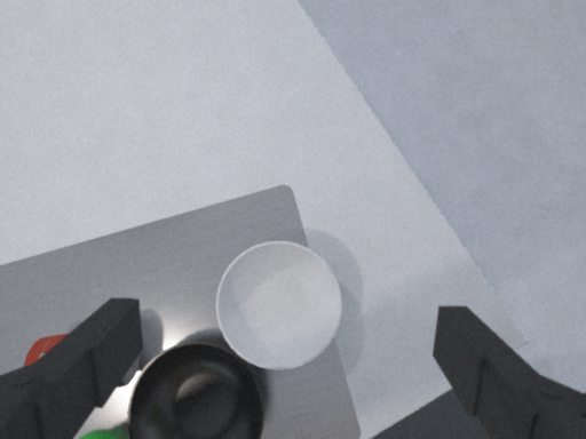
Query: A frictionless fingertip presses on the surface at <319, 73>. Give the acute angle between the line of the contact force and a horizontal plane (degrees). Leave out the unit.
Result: 90
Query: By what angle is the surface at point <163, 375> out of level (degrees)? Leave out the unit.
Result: 37
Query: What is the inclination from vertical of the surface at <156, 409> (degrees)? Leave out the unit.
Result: 57
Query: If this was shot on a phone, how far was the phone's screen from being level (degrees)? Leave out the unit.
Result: 9
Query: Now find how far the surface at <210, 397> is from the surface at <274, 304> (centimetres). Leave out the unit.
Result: 14
